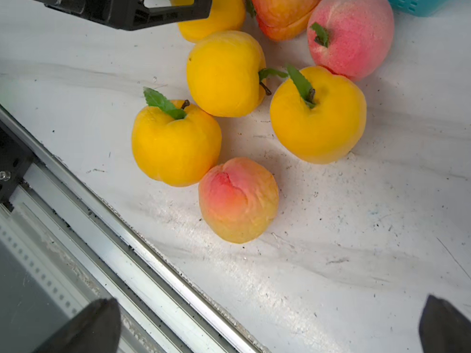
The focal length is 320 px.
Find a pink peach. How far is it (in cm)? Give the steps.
Location: (239, 188)
Opposite edges: (210, 170), (267, 227)
Apparent size = √((267 - 210)² + (227 - 170)²) = 81 px
Real size ≈ 6.5 cm
Depth = focal length · real size / apparent size = 320 · 6.5 / 81 = 25.7 cm
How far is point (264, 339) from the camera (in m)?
0.287
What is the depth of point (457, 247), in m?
0.268
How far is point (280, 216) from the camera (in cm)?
30.5
